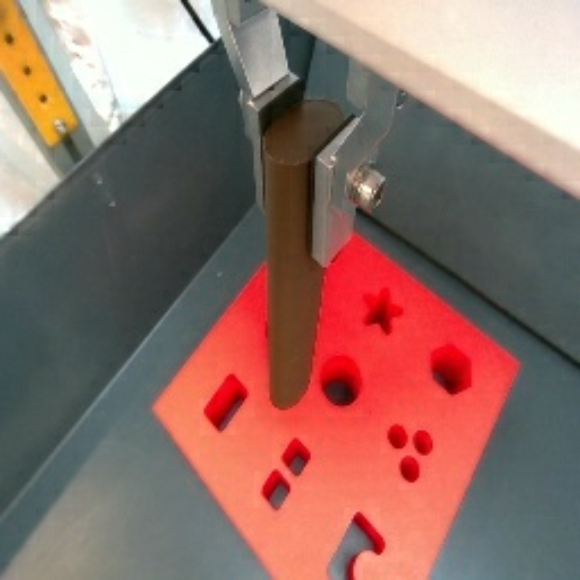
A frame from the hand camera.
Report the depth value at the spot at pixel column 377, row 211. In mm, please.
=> 432 millimetres
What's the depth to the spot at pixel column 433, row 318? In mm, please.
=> 326 millimetres
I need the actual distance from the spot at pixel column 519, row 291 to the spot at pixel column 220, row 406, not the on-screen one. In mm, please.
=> 315 millimetres
